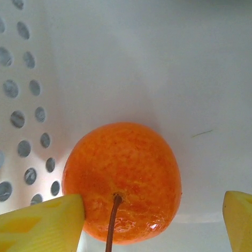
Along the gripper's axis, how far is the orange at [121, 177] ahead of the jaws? 0.6 cm or so.
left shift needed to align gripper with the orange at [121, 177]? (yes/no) yes
